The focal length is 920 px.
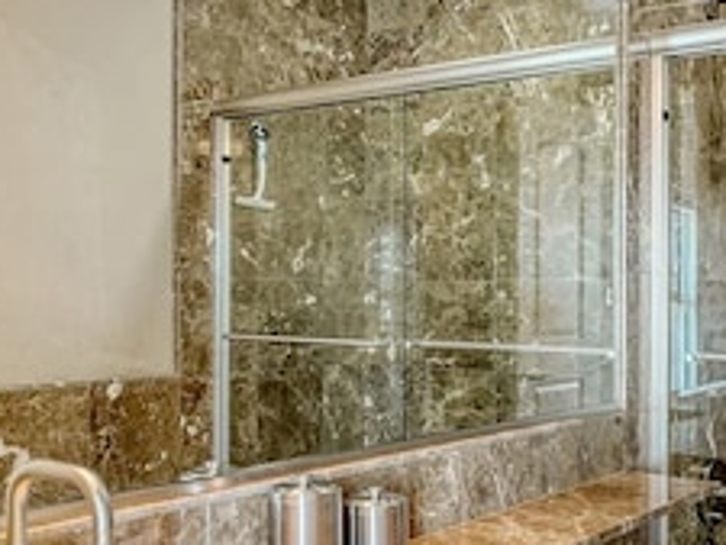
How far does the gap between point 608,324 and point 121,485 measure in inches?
49.0

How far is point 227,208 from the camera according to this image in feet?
4.10

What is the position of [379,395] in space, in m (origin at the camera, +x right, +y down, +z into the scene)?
(0.03, 0.20, 1.49)

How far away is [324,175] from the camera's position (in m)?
1.43

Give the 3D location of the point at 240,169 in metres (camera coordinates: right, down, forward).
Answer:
(-0.16, -0.14, 1.27)

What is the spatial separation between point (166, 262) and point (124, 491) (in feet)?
0.90

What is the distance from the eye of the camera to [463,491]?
4.91 ft

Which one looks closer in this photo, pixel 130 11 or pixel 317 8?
pixel 130 11

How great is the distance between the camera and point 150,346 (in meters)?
1.14

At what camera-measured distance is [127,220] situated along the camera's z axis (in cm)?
113

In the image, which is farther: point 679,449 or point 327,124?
point 679,449

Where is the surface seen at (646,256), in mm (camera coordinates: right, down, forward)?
(665, -38, 2066)

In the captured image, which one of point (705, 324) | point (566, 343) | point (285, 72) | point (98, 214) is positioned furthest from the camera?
point (705, 324)

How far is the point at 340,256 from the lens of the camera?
1476mm

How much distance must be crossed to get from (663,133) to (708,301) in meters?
0.52

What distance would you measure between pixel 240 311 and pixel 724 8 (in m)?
1.89

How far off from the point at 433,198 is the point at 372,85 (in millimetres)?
260

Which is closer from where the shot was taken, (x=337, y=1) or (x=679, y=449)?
(x=337, y=1)

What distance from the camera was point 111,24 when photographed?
1.13 metres

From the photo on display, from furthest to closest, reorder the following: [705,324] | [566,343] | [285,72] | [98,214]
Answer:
[705,324], [566,343], [285,72], [98,214]

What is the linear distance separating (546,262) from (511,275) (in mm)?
124

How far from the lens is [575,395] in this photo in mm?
1921

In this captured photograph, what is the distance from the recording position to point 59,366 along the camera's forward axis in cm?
105
